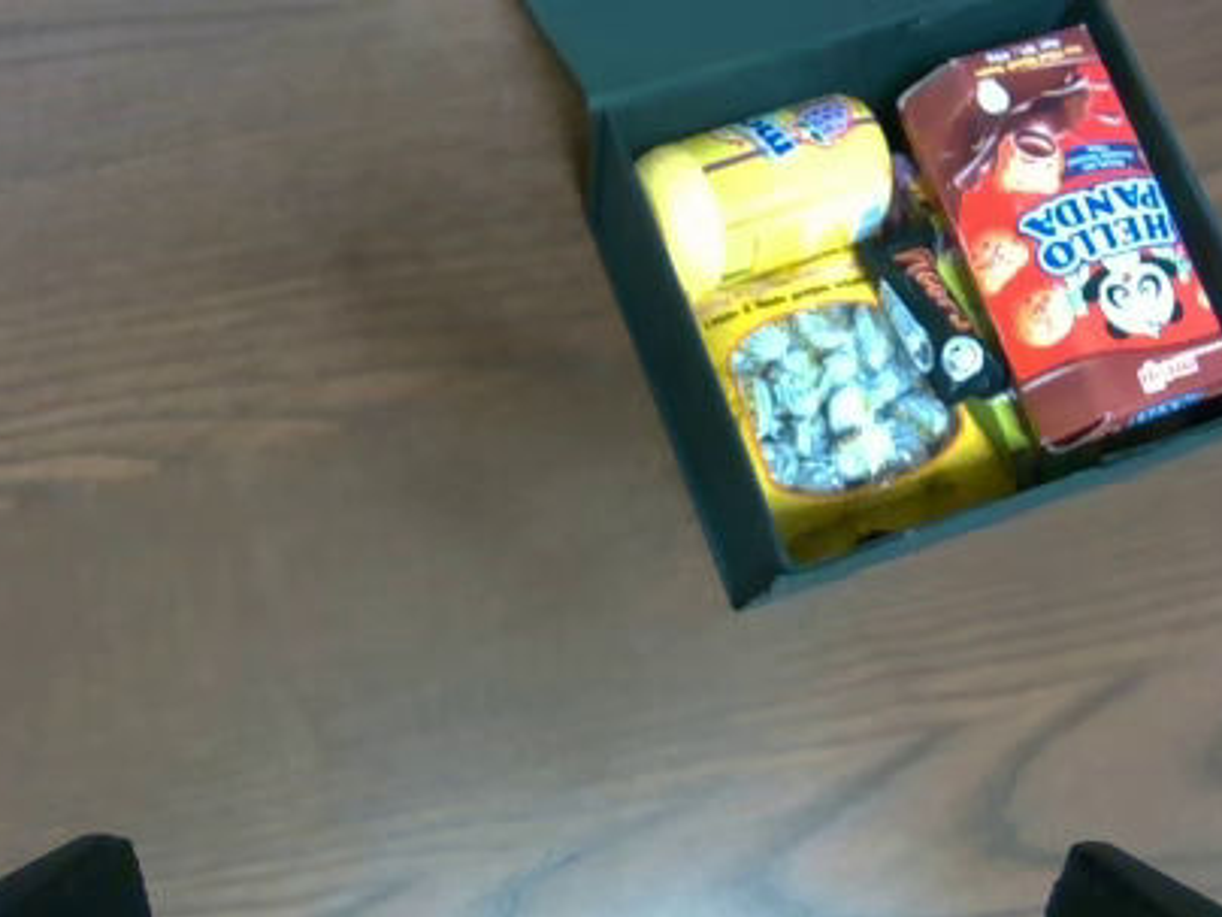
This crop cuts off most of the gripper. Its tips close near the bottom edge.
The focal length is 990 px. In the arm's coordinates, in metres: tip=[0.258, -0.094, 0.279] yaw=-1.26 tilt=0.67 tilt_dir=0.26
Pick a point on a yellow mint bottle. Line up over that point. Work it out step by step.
Yellow mint bottle: pixel (766, 186)
Spot straight below the gripper: (553, 793)
Error right in the image ≈ 0.072 m
Error up in the image ≈ 0.215 m
Image right, in the arm's axes = (cos(yaw), sin(yaw)) = (cos(-1.26), sin(-1.26)) = (0.306, -0.952)
Image up, in the arm's axes = (-sin(yaw), cos(yaw)) = (0.952, 0.306)
Move = error right * image right + error up * image up = 0.072 * (0.306, -0.952) + 0.215 * (0.952, 0.306) = (0.227, -0.003) m
Target = tip + move = (0.258, -0.094) + (0.227, -0.003) = (0.485, -0.097) m
Length of the move = sqrt(0.227^2 + (-0.003)^2) = 0.227 m
Already lined up (within 0.02 m)? 0.227 >= 0.02, so no
